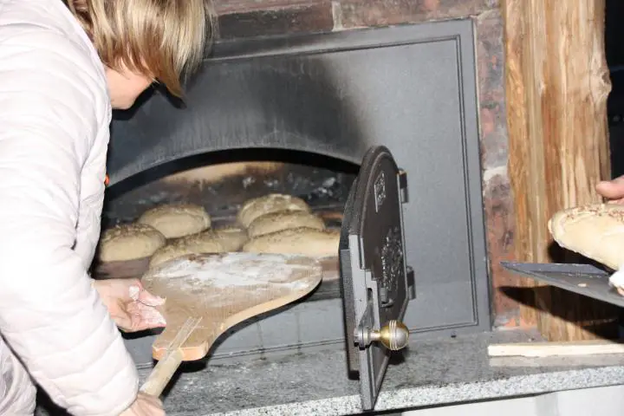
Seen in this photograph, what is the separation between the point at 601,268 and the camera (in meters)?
1.47

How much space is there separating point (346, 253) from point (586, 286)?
416 millimetres

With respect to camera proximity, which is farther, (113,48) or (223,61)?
(223,61)

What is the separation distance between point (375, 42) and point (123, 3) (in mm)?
815

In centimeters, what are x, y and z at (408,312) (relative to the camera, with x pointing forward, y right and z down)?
(205, 25, 27)

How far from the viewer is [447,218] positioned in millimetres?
2016

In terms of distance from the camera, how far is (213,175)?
2600 millimetres

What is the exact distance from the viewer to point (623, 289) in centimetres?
123

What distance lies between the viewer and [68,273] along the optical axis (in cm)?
106

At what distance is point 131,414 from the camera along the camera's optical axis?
1.20 metres

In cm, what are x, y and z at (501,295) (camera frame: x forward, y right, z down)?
(207, 50, 23)

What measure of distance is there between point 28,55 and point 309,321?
1.10 metres

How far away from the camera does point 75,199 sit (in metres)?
1.09

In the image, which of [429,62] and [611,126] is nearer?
[429,62]

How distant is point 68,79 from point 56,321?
34 centimetres

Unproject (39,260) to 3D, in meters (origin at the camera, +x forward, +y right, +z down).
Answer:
(1.02, -0.36, 0.07)

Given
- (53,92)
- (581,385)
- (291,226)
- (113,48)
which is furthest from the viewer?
(291,226)

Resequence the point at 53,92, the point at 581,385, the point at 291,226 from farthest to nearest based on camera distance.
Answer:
the point at 291,226 → the point at 581,385 → the point at 53,92

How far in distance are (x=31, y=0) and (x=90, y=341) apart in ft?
1.72

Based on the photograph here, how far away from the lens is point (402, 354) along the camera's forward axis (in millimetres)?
1975

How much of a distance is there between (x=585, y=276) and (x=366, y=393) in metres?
0.46

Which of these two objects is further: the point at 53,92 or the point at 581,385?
the point at 581,385

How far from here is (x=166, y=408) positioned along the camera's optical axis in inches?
72.0
